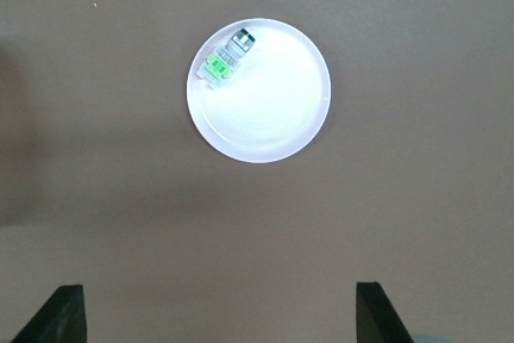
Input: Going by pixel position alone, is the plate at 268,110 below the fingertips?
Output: No.
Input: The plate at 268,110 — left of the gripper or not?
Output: no
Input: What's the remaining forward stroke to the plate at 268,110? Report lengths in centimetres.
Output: In the gripper's forward direction, the gap from the tips to the plate at 268,110 measures 44.6cm.
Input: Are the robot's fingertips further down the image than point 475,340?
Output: No.
